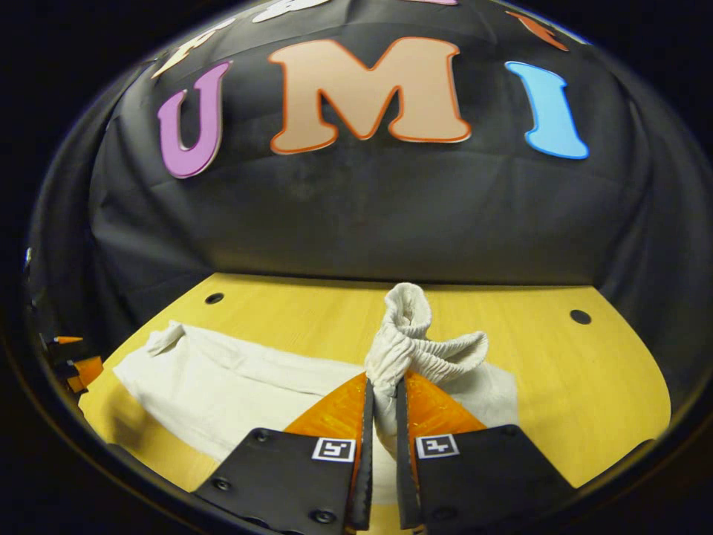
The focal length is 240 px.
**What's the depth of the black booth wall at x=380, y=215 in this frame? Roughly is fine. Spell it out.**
twenty-one inches

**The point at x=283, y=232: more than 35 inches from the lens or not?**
no

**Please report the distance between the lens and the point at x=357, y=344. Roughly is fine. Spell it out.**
nineteen inches

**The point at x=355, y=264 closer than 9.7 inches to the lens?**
no

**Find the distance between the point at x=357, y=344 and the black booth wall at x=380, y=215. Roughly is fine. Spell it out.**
thirteen inches

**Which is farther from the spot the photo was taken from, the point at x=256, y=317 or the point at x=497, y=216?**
the point at x=256, y=317

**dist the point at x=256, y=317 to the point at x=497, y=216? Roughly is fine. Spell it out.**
twenty-six inches

